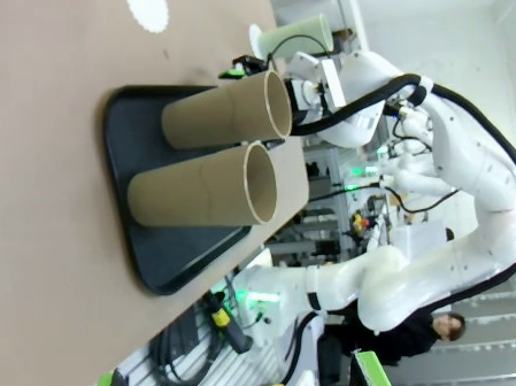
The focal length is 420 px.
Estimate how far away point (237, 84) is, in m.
0.490
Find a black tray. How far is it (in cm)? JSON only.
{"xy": [169, 257], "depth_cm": 54.5}
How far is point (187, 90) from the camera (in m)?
0.604
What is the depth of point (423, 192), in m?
2.148
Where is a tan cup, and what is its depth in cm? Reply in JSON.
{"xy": [223, 188], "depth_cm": 40.6}
